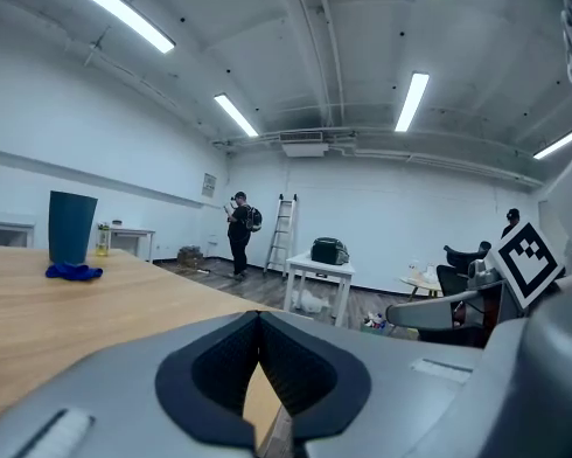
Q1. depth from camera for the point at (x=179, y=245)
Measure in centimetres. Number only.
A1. 336.3

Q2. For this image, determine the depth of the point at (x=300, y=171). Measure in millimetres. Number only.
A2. 4026

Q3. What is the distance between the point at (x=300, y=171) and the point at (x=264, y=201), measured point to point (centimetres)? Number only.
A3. 112.1

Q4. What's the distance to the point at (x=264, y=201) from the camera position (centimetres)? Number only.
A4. 420.7

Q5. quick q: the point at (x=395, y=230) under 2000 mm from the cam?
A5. nope

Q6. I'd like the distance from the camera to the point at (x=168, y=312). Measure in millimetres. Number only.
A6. 360

